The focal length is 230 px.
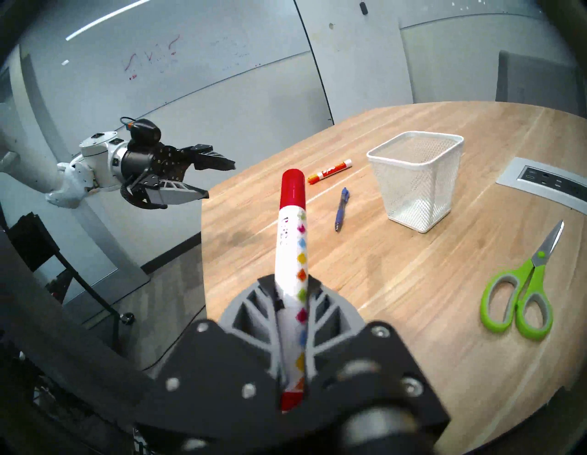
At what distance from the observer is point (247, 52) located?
1759mm

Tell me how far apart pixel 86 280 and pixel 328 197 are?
7.702 ft

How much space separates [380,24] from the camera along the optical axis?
191.4cm

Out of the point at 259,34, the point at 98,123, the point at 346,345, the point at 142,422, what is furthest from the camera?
the point at 259,34

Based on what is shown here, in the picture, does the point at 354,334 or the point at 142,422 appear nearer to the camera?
the point at 142,422

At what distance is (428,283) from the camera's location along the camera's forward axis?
0.233 meters

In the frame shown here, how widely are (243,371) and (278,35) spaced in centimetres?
245.9

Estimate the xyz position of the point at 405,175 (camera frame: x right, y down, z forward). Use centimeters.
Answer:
(13.6, -5.5, 25.4)

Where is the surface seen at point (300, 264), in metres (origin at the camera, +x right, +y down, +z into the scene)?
(0.005, 0.021, 0.110)

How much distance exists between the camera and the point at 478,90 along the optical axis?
1830 mm

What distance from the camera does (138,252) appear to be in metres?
1.944

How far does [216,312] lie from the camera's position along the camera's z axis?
0.311m

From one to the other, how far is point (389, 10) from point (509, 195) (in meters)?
2.798

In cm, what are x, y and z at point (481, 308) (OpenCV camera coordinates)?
(17.8, 8.1, 17.8)

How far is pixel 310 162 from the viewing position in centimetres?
69.8

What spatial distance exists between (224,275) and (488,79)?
281.6 centimetres

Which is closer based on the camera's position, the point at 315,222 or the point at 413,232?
the point at 413,232

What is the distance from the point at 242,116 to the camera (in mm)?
1943

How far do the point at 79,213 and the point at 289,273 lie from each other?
2.139 m

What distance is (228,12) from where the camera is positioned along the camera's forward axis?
1.559 meters

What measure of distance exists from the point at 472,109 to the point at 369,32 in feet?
6.447

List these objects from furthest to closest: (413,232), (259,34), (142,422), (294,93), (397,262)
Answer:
(294,93) > (259,34) > (413,232) > (397,262) > (142,422)

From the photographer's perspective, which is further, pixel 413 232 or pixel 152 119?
pixel 152 119
